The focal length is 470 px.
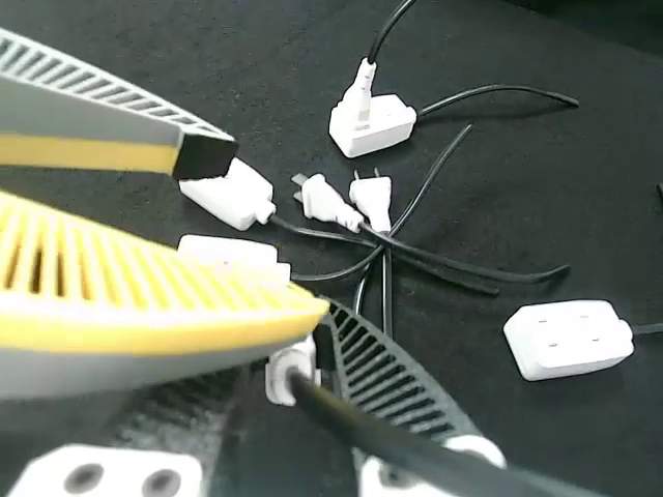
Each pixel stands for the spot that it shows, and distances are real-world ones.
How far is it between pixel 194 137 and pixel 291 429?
134 millimetres

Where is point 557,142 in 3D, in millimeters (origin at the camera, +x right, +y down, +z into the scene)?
(151, -65, 308)

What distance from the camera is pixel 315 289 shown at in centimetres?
24.6

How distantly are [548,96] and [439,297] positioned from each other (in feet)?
0.61

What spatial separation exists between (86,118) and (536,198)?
0.25 meters

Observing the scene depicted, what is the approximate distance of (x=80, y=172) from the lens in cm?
29.5

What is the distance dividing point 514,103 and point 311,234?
18.1 centimetres

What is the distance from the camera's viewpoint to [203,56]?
36.3 centimetres

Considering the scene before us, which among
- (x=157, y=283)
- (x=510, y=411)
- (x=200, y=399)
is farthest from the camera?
(x=510, y=411)

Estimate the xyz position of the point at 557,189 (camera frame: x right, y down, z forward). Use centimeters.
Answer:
(13.9, -3.1, 28.4)

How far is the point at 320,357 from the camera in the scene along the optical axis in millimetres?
118

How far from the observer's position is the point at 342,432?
3.36 inches

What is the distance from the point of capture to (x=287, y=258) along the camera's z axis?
0.26 meters

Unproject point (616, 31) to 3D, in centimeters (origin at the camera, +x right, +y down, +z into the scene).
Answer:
(23.7, -17.1, 38.3)

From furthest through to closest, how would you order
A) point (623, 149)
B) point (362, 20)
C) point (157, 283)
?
point (362, 20), point (623, 149), point (157, 283)

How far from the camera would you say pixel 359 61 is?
0.36 m

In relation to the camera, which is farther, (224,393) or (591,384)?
(591,384)

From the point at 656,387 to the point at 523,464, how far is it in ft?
0.25

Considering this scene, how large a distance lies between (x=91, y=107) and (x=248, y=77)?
25.9cm

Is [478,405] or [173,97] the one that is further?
[173,97]

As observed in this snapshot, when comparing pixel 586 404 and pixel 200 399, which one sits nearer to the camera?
pixel 200 399

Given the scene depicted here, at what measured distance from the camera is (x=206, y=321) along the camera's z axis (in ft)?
0.23

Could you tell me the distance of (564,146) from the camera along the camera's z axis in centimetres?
30.5
